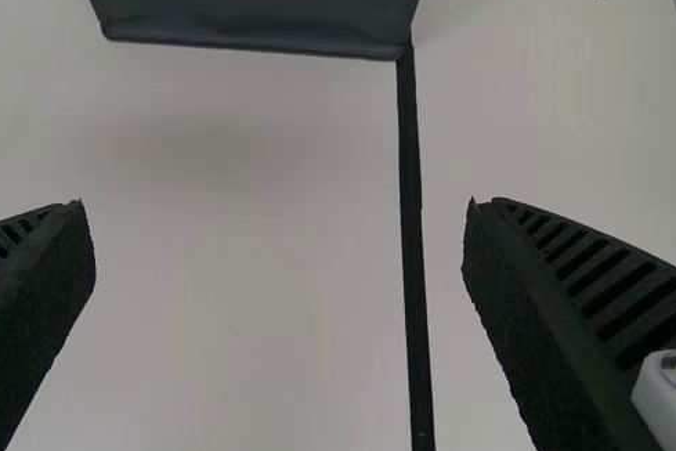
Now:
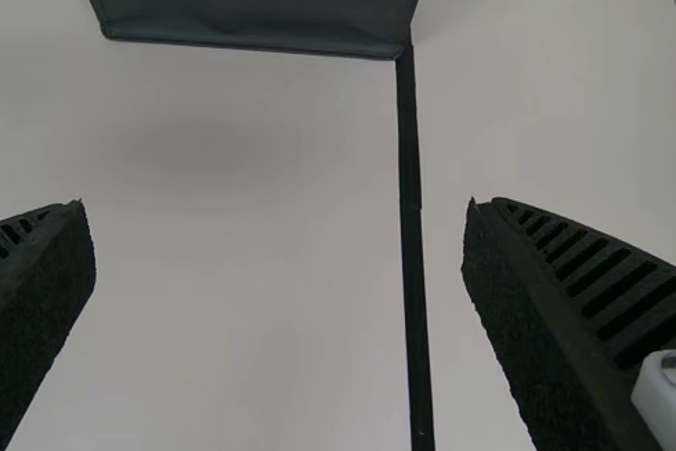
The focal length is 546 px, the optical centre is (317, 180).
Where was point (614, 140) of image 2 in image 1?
[614, 141]
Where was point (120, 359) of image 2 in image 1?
[120, 359]
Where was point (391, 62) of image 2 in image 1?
[392, 63]
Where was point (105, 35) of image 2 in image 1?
[106, 35]
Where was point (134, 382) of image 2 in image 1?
[134, 382]
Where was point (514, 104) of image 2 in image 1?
[515, 105]
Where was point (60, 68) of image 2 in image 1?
[60, 69]
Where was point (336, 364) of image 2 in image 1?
[336, 365]
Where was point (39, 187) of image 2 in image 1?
[39, 187]
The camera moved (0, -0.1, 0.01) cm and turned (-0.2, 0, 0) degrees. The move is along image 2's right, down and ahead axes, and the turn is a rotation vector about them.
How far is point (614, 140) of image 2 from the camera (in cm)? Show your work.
Match in image 1: (614, 141)
Lens distortion: small
Without the rotation = (614, 141) rotated by (0.2, 0, 0) degrees = (614, 139)
Shift in y = 139 − 140 = -1 px, too small to triangulate
Depth ≈ 51.2 cm
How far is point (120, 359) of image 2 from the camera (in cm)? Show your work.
Match in image 1: (120, 359)
Lens distortion: small
Without the rotation = (120, 359) rotated by (0.2, 0, 0) degrees = (120, 357)
Shift in y = 357 − 359 = -2 px, too small to triangulate
Depth ≈ 40.1 cm
